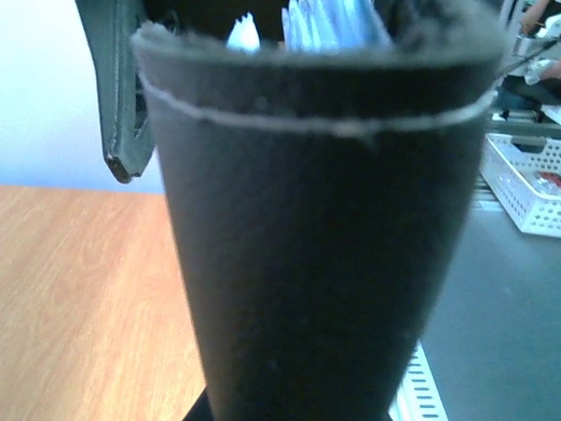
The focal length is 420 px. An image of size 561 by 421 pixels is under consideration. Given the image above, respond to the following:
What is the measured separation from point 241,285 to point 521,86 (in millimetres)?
1528

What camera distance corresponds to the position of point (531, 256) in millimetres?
706

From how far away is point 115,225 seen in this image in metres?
0.70

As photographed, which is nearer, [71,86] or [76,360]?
[76,360]

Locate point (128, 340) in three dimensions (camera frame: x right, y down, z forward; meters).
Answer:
(-0.183, 0.157, 0.509)

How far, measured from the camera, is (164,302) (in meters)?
0.56

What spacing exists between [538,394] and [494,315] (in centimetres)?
12.2

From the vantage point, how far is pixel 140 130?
14.8 centimetres

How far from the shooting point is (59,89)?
0.72 meters

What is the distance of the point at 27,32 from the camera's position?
2.203 ft

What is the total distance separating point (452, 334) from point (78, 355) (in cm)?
46.5

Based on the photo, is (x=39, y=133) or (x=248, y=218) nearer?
(x=248, y=218)

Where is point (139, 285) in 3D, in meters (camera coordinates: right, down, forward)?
(-0.196, 0.105, 0.588)

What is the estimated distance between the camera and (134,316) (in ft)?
1.77

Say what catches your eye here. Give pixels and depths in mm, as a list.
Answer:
- card holder (312,253): 46 mm

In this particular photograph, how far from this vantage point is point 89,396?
0.44m

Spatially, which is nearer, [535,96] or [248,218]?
[248,218]

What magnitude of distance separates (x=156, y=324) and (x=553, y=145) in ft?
3.03
